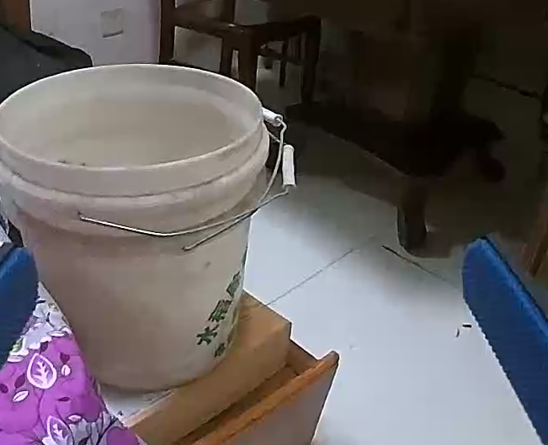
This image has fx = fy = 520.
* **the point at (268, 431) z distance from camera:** 59.0 cm.
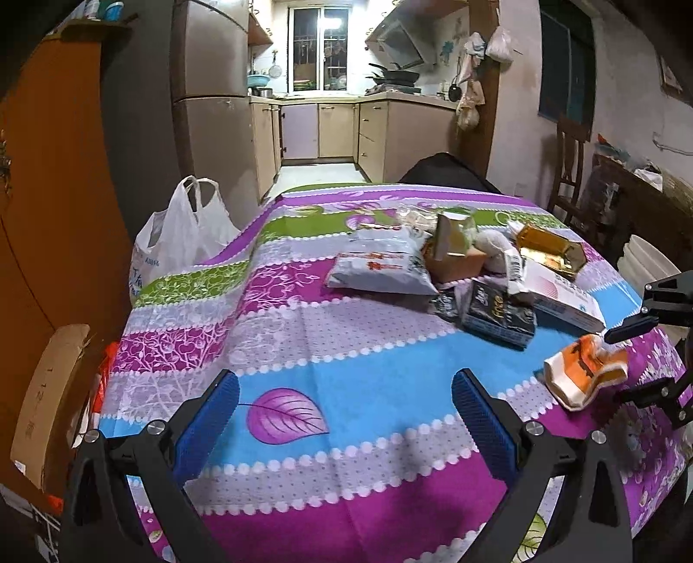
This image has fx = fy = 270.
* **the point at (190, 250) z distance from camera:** 51.5 cm.
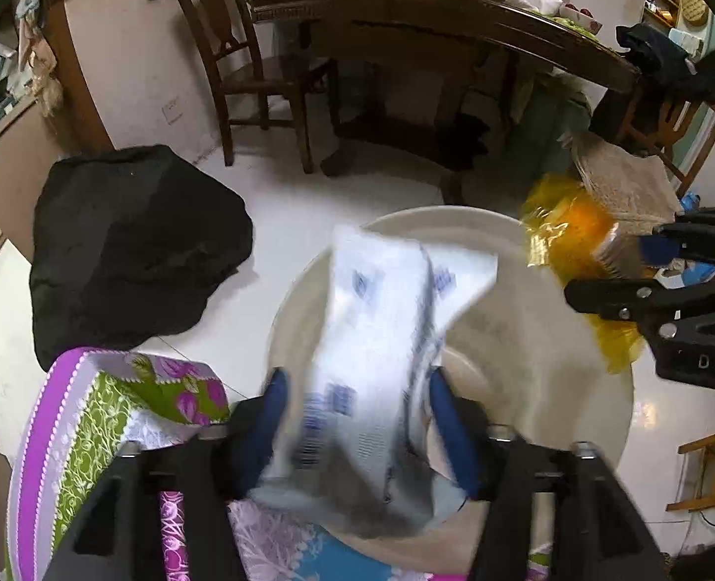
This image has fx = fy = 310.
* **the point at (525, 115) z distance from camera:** 105.5 cm.
